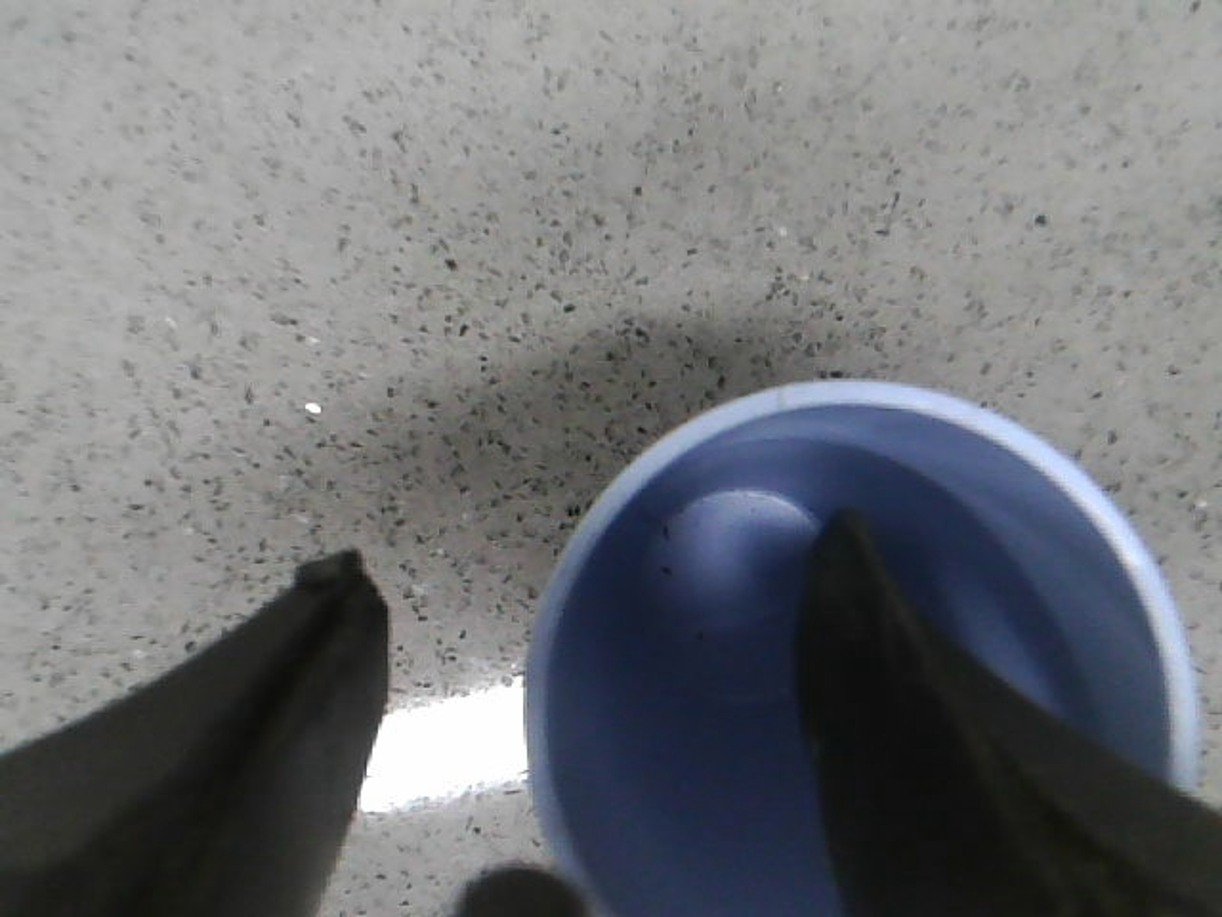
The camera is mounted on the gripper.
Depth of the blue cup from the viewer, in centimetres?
19.1 centimetres

